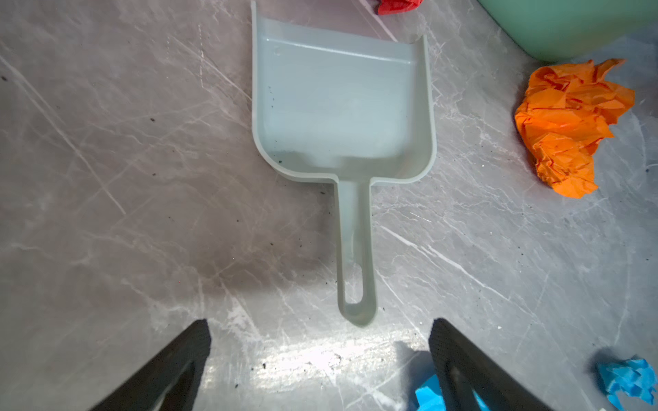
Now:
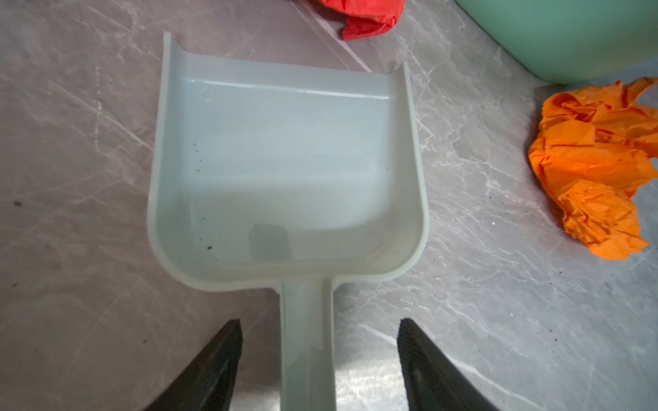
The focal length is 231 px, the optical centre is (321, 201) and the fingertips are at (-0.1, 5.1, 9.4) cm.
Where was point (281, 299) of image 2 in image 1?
[338, 186]
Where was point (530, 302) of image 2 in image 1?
[505, 225]
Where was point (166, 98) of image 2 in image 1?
[254, 50]
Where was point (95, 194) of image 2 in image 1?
[202, 117]
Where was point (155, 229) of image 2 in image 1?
[258, 135]
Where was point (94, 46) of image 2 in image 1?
[196, 9]
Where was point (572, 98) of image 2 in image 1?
[552, 71]
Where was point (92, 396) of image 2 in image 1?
[206, 251]
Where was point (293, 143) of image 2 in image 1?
[338, 92]
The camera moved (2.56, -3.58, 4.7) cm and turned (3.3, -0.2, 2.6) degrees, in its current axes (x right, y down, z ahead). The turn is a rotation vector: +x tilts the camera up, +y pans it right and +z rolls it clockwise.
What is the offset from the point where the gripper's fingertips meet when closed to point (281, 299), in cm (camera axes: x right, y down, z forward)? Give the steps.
In image 1: (338, 186)
Lens distortion: small
With the camera's turn undone = (338, 186) rotated by (-3.3, 0.2, -2.6) degrees = (338, 199)
Shift in y = 199 - 299 = -100 px
Pixels from centre = 199 - 201 = -2 px
Depth = (focal length × move down - pixels from centre × move ahead) / shift = (231 × (-3.58) - (-2) × 4.7) / (-100) = (-826.98 - (-9.4)) / (-100) = -817.58 / (-100) = 8.2 cm
Right of the camera ≈ -1.4 cm
Down from the camera ≈ 3.3 cm
From the fingertips = (right, down, depth) - fingertips = (-1.4, 3.3, 8.2) - (-0.1, 5.1, 9.4) = (-1.3, -1.8, -1.2) cm
If I closed now, would that point be between the fingertips? no
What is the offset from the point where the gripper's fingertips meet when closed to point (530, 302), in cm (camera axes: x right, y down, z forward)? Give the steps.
In image 1: (505, 225)
Lens distortion: small
With the camera's turn undone = (505, 225) rotated by (-3.3, 0.2, -2.6) degrees = (509, 230)
Shift in y = 230 - 302 = -72 px
Pixels from centre = 230 - 201 = 29 px
Depth = (focal length × move down - pixels from centre × move ahead) / shift = (231 × (-3.58) - 29 × 4.7) / (-72) = (-826.98 - 136.3) / (-72) = -963.28 / (-72) = 13.4 cm
Right of the camera ≈ 12.2 cm
Down from the camera ≈ 5.5 cm
From the fingertips = (right, down, depth) - fingertips = (12.2, 5.5, 13.4) - (-0.1, 5.1, 9.4) = (12.3, 0.4, 4.0) cm
If I closed now, would that point be between the fingertips? no
